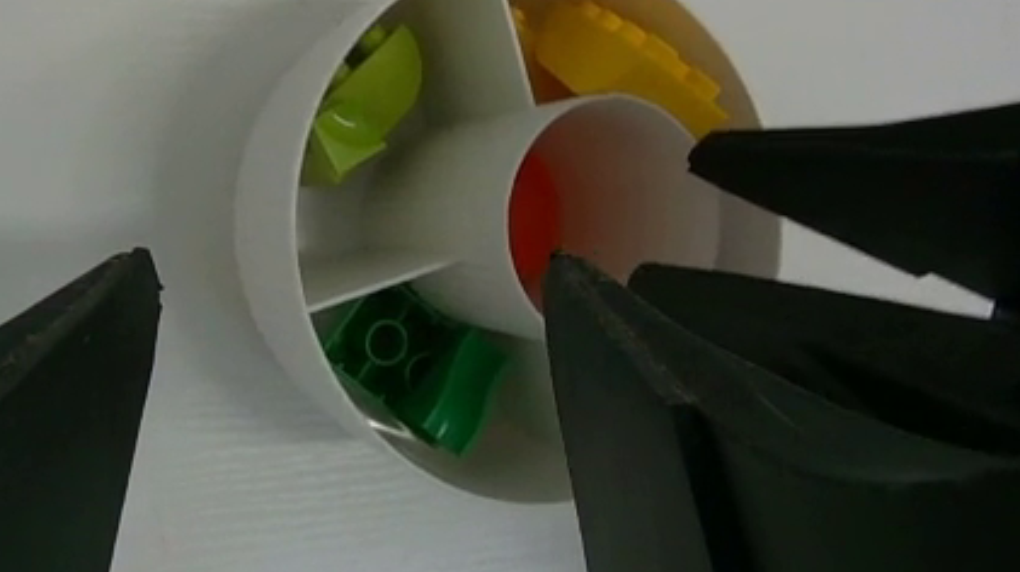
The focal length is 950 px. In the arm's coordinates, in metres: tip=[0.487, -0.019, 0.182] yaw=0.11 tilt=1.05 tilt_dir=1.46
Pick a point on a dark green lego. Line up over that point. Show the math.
Dark green lego: pixel (420, 364)
Spot straight below the gripper: (180, 285)
Gap right in the picture ≈ 0.065 m
Gap up in the picture ≈ -0.024 m
Picture right, in the arm's axes = (cos(yaw), sin(yaw)) = (cos(0.11), sin(0.11)) = (0.994, 0.110)
Picture up, in the arm's axes = (-sin(yaw), cos(yaw)) = (-0.110, 0.994)
Move = gap right · picture right + gap up · picture up = 0.065 · (0.994, 0.110) + (-0.024) · (-0.110, 0.994) = (0.067, -0.017) m
Target = tip + move = (0.487, -0.019) + (0.067, -0.017) = (0.554, -0.036) m
Length of the move = √(0.067² + (-0.017)²) = 0.069 m
Lined up already (within 0.02 m)? 0.069 ≥ 0.02, so no
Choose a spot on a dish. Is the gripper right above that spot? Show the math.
Dish: pixel (272, 182)
Spot straight below the gripper: (180, 285)
Gap right in the picture ≈ 0.011 m
Gap up in the picture ≈ 0.025 m
Picture right, in the arm's axes = (cos(yaw), sin(yaw)) = (cos(0.11), sin(0.11)) = (0.994, 0.110)
Picture up, in the arm's axes = (-sin(yaw), cos(yaw)) = (-0.110, 0.994)
Move = gap right · picture right + gap up · picture up = 0.011 · (0.994, 0.110) + 0.025 · (-0.110, 0.994) = (0.008, 0.026) m
Target = tip + move = (0.487, -0.019) + (0.008, 0.026) = (0.495, 0.007) m
Length of the move = √(0.008² + 0.026²) = 0.027 m
Lined up (within 0.02 m)? 0.027 ≥ 0.02, so no
